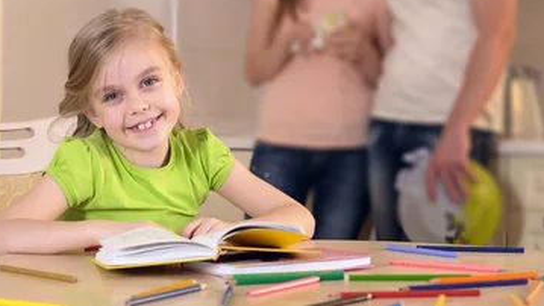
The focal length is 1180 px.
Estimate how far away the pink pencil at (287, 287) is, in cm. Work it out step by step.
Edge pixels: (247, 294), (320, 279)
Actual size across the line of sight ≈ 8.1 cm
Size in pixels = sqrt((320 - 247)^2 + (294 - 279)^2) = 75 px
Distance = focal length * actual size / size in pixels = 1180 * 8.1 / 75 = 127.4 cm
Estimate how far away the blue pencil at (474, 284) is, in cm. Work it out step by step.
Edge pixels: (405, 288), (528, 282)
Actual size across the line of sight ≈ 14.1 cm
Size in pixels = sqrt((528 - 405)^2 + (288 - 282)^2) = 123 px
Distance = focal length * actual size / size in pixels = 1180 * 14.1 / 123 = 135.3 cm
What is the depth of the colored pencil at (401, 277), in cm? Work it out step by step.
Edge pixels: (347, 276), (465, 276)
Actual size across the line of sight ≈ 13.5 cm
Size in pixels = 465 - 347 = 118 px
Distance = focal length * actual size / size in pixels = 1180 * 13.5 / 118 = 135.0 cm
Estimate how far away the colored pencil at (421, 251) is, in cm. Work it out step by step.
Edge pixels: (385, 246), (457, 255)
Actual size across the line of sight ≈ 9.9 cm
Size in pixels = sqrt((457 - 385)^2 + (255 - 246)^2) = 73 px
Distance = focal length * actual size / size in pixels = 1180 * 9.9 / 73 = 160.0 cm
